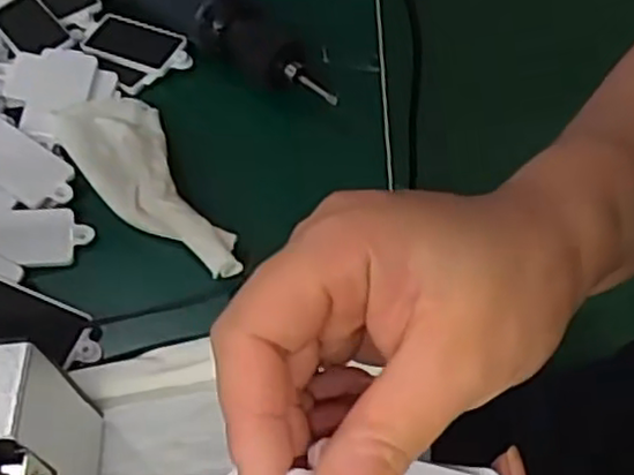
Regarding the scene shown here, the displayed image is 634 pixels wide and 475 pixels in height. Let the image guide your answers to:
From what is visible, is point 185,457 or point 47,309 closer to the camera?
point 185,457

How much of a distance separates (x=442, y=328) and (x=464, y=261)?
1.9 cm

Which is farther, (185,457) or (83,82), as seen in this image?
(83,82)

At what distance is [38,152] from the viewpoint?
0.441 metres

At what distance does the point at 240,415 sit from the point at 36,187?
0.282 metres

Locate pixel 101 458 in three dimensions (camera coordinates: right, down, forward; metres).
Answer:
(-0.096, 0.100, 0.349)

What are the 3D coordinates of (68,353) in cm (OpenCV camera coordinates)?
(-11.8, 5.6, 37.8)

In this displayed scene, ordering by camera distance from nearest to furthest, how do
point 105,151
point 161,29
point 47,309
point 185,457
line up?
point 185,457 < point 47,309 < point 105,151 < point 161,29

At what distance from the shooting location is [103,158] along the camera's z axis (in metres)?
0.438

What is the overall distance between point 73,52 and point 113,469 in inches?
9.98

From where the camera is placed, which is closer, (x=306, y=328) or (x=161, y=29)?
(x=306, y=328)

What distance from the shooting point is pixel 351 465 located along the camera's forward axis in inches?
7.28

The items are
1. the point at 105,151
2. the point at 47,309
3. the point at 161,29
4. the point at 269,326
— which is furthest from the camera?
the point at 161,29

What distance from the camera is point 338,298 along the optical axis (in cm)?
19.3

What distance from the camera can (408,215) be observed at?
0.200 m

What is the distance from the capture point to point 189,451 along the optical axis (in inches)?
13.64

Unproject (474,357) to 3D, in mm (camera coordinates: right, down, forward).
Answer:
(41, 32, 197)

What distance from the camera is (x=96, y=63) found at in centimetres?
47.8

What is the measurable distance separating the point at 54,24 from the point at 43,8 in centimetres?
2.1

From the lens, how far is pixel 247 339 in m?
0.187

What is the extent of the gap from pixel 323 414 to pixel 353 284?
0.047 m

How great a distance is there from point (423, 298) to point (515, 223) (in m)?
0.040

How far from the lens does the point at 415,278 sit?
19.5 centimetres
